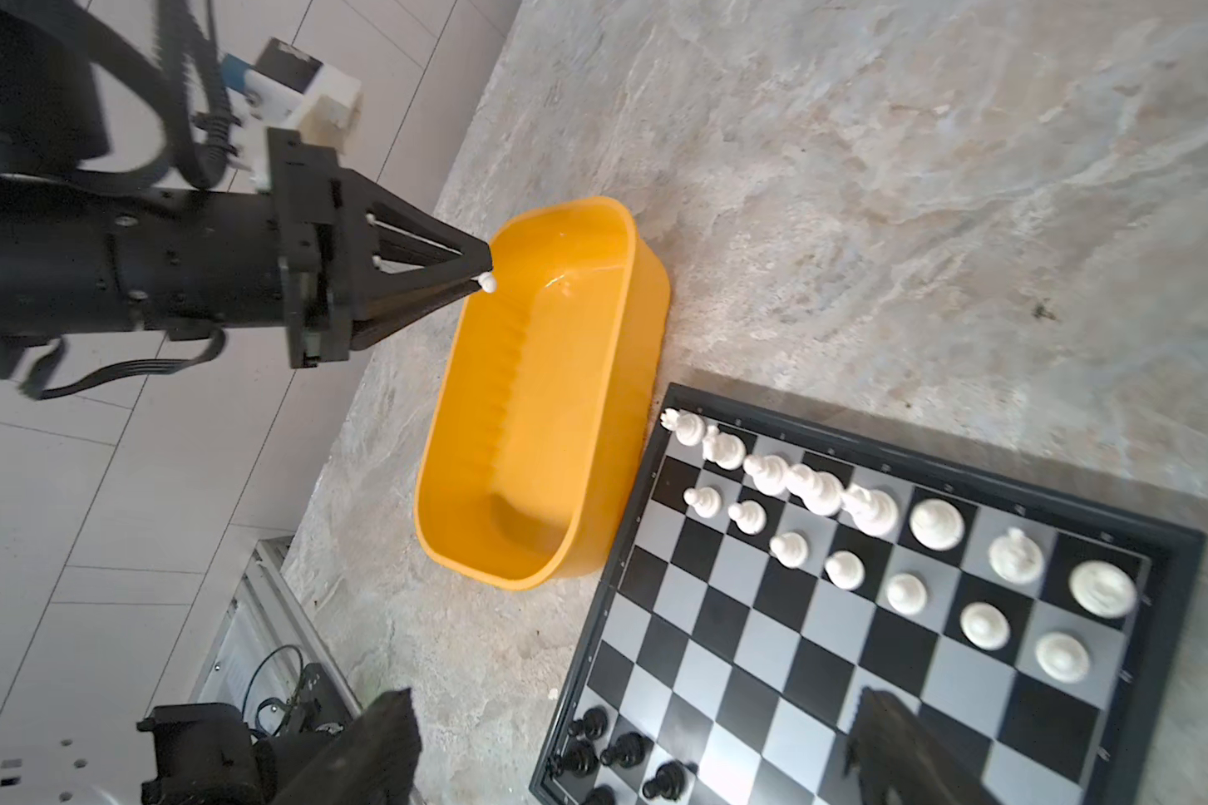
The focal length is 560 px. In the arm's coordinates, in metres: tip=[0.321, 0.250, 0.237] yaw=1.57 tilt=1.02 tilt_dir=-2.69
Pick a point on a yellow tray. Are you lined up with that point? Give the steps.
Yellow tray: at (564, 216)
Going straight down, the gripper lands at: (903, 682)
Error right in the image: about -0.169 m
Error up in the image: about 0.295 m
Image right, in the arm's axes = (cos(yaw), sin(yaw)) = (cos(1.57), sin(1.57)) = (0.001, 1.000)
Image up, in the arm's axes = (-sin(yaw), cos(yaw)) = (-1.000, 0.001)
Move = error right * image right + error up * image up = -0.169 * (0.001, 1.000) + 0.295 * (-1.000, 0.001) = (-0.295, -0.169) m
New position = tip + move = (0.321, 0.250) + (-0.295, -0.169) = (0.026, 0.081) m
Distance to move = sqrt((-0.295)^2 + (-0.169)^2) = 0.340 m
Lined up (within 0.02 m)? 0.340 >= 0.02, so no
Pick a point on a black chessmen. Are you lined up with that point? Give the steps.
Black chessmen: at (627, 747)
Going straight down, the gripper lands at: (903, 682)
Error right in the image: about -0.141 m
Error up in the image: about -0.030 m
Image right, in the arm's axes = (cos(yaw), sin(yaw)) = (cos(1.57), sin(1.57)) = (0.001, 1.000)
Image up, in the arm's axes = (-sin(yaw), cos(yaw)) = (-1.000, 0.001)
Move = error right * image right + error up * image up = -0.141 * (0.001, 1.000) + (-0.030) * (-1.000, 0.001) = (0.030, -0.141) m
New position = tip + move = (0.321, 0.250) + (0.030, -0.141) = (0.351, 0.109) m
Distance to move = sqrt(0.030^2 + (-0.141)^2) = 0.144 m
Lined up (within 0.02 m)? 0.144 >= 0.02, so no
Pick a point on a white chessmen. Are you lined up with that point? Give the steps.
White chessmen: at (816, 490)
Going straight down, the gripper lands at: (903, 682)
Error right in the image: about -0.019 m
Error up in the image: about 0.081 m
Image right, in the arm's axes = (cos(yaw), sin(yaw)) = (cos(1.57), sin(1.57)) = (0.001, 1.000)
Image up, in the arm's axes = (-sin(yaw), cos(yaw)) = (-1.000, 0.001)
Move = error right * image right + error up * image up = -0.019 * (0.001, 1.000) + 0.081 * (-1.000, 0.001) = (-0.081, -0.019) m
New position = tip + move = (0.321, 0.250) + (-0.081, -0.019) = (0.240, 0.231) m
Distance to move = sqrt((-0.081)^2 + (-0.019)^2) = 0.083 m
Lined up (within 0.02 m)? 0.083 >= 0.02, so no
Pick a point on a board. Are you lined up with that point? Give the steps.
Board: at (724, 643)
Going straight down, the gripper lands at: (903, 682)
Error right in the image: about -0.080 m
Error up in the image: about 0.017 m
Image right, in the arm's axes = (cos(yaw), sin(yaw)) = (cos(1.57), sin(1.57)) = (0.001, 1.000)
Image up, in the arm's axes = (-sin(yaw), cos(yaw)) = (-1.000, 0.001)
Move = error right * image right + error up * image up = -0.080 * (0.001, 1.000) + 0.017 * (-1.000, 0.001) = (-0.017, -0.080) m
New position = tip + move = (0.321, 0.250) + (-0.017, -0.080) = (0.304, 0.170) m
Distance to move = sqrt((-0.017)^2 + (-0.080)^2) = 0.082 m
Lined up (within 0.02 m)? 0.082 >= 0.02, so no
